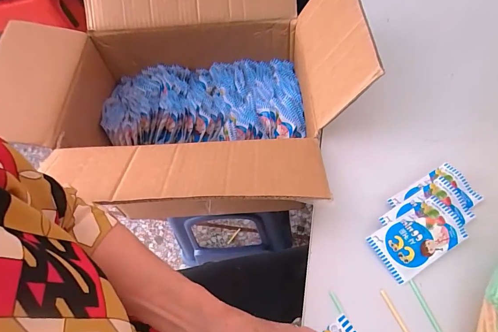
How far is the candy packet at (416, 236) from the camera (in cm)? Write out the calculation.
Edges: (384, 264), (457, 209)
Real size ≈ 11.0 cm
Apparent size = sqrt((457 - 384)^2 + (264 - 209)^2) = 91 px
Focal length ≈ 330 px
Distance = focal length * real size / apparent size = 330 * 11.0 / 91 = 39.9 cm
